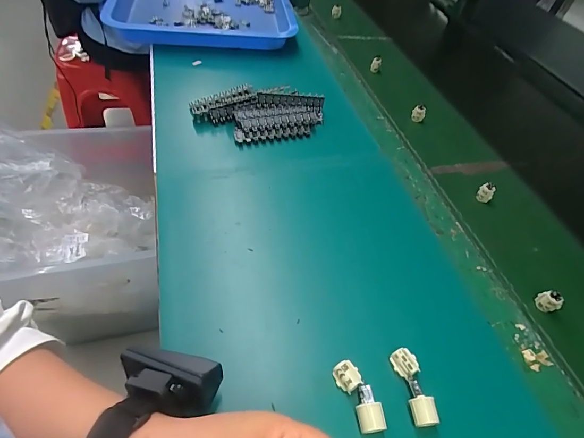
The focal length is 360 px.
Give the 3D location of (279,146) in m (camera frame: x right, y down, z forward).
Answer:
(-0.018, -0.101, 0.504)

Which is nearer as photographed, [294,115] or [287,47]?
[294,115]

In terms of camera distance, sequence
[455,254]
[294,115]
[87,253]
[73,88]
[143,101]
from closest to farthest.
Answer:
[455,254]
[294,115]
[87,253]
[73,88]
[143,101]

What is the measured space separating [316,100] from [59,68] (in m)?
1.087

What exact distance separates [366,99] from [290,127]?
17.2 cm

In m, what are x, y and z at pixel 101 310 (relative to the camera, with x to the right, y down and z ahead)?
(-0.464, 0.223, 0.880)

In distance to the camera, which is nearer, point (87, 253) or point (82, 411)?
point (82, 411)

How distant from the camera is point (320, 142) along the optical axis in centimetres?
50.5

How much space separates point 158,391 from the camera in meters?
0.236

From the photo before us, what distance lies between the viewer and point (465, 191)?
1.818 ft

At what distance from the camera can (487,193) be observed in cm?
46.8

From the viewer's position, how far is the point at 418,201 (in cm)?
45.5

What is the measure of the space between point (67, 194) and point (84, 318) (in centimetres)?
32.7

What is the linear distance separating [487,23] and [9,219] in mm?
1847

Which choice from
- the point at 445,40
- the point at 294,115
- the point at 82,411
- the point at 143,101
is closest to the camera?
the point at 82,411

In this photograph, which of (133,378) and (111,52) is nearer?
(133,378)

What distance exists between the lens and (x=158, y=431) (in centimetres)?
21.9

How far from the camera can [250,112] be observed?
0.505 metres

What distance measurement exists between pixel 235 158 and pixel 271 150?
5.1 cm

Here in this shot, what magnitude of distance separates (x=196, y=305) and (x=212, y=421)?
7.64 inches

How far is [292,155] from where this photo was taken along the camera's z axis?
0.490m

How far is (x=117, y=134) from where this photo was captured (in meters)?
1.057

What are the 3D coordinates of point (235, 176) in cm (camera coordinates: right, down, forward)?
(-7.1, -5.4, 45.7)
